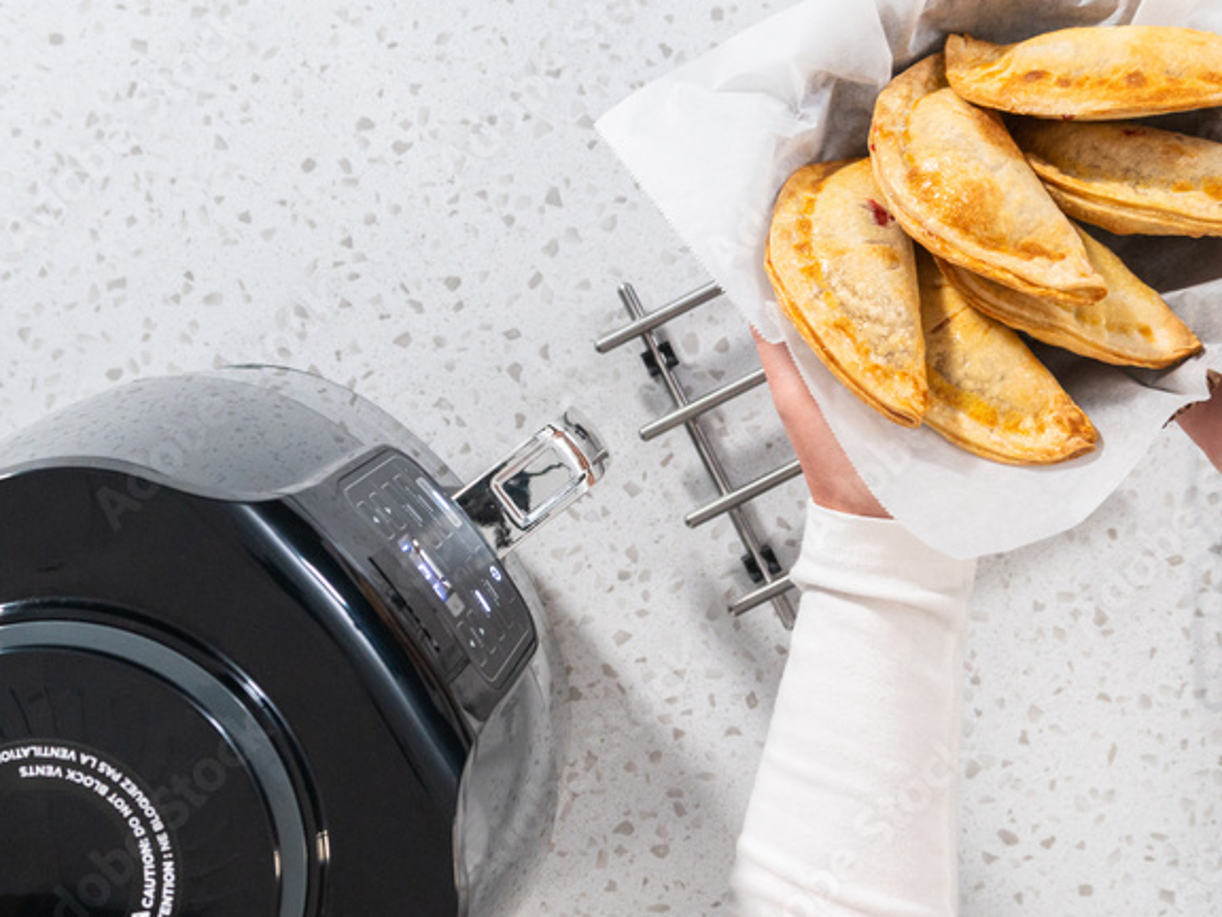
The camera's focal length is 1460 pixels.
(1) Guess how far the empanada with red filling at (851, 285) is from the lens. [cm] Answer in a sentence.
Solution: The camera sees the empanada with red filling at (851, 285) at a depth of 51.4 cm.
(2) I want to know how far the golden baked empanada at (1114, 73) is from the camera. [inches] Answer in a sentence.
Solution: Measured from the camera, the golden baked empanada at (1114, 73) is 19.9 in away.
